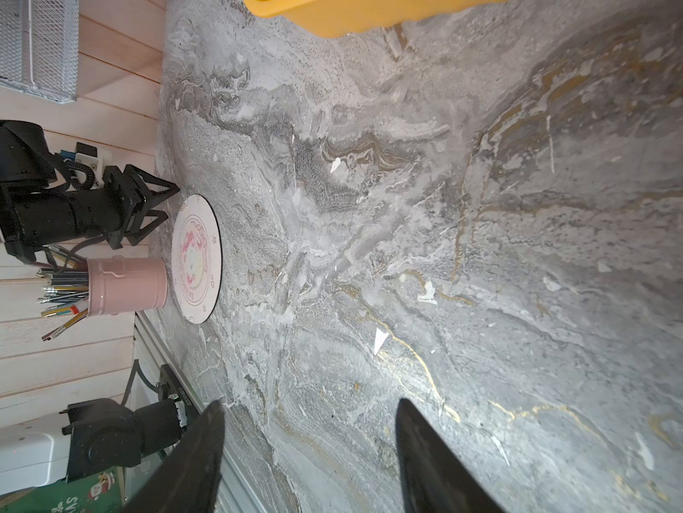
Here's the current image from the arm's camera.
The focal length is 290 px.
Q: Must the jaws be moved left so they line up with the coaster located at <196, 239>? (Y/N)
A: Y
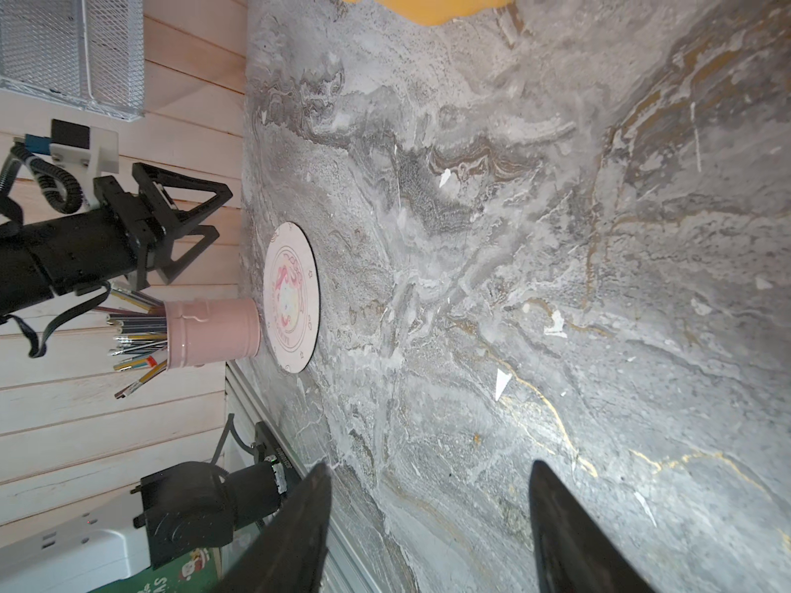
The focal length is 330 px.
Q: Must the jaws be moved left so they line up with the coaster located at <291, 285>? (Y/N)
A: Y
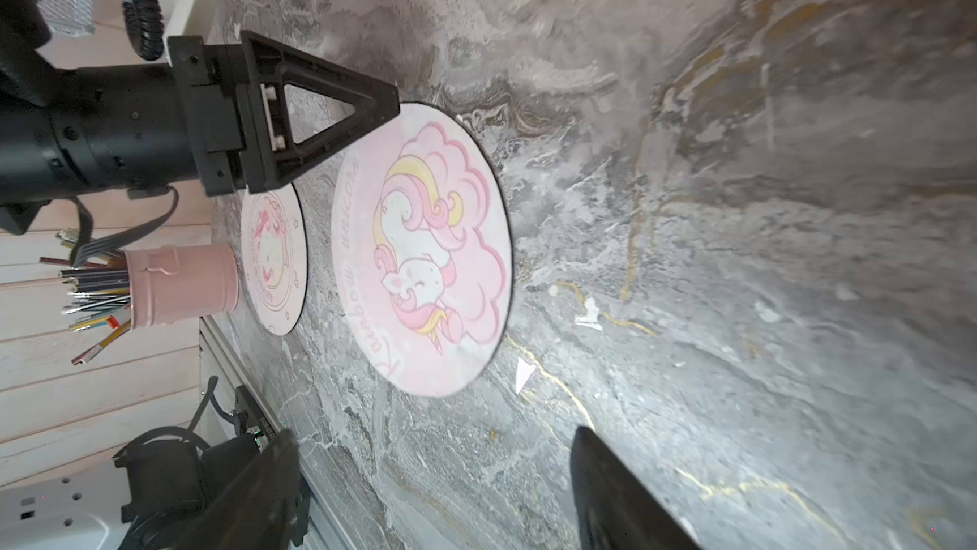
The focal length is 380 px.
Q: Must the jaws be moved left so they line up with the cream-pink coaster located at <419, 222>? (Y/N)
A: Y
